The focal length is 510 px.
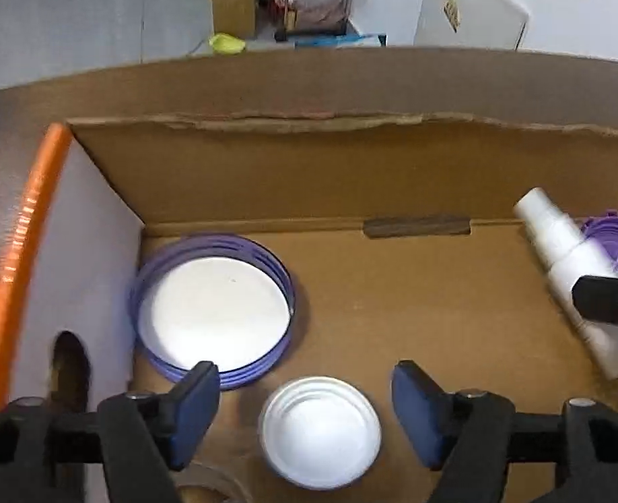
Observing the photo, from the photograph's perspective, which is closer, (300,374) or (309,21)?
(300,374)

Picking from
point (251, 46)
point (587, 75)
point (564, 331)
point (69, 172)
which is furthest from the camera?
point (251, 46)

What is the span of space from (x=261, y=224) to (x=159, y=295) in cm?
6.0

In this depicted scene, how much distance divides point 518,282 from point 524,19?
0.892m

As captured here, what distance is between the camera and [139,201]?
21.8cm

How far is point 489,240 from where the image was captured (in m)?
0.252

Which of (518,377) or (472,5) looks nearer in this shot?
(518,377)

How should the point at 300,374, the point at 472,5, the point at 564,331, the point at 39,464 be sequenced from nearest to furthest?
the point at 39,464 < the point at 300,374 < the point at 564,331 < the point at 472,5

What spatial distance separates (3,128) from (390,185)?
25.2cm

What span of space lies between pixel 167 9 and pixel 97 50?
0.433 metres

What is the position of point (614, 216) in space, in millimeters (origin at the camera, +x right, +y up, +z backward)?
(172, 19, -245)

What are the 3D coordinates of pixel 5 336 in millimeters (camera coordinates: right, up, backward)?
(-85, -24, -121)

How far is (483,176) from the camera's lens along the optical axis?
23.4 centimetres

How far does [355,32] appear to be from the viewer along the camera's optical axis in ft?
5.882

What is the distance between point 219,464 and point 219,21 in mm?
1883

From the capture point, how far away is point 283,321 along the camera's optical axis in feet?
0.671

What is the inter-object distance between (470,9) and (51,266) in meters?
1.177

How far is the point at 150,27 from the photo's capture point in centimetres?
189.6

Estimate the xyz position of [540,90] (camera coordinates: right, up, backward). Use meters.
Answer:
(0.191, 0.131, -0.367)

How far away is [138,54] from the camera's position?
1.753 meters

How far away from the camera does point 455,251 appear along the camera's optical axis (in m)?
0.246

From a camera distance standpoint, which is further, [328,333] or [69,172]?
[328,333]

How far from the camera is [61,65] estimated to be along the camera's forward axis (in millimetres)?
1699
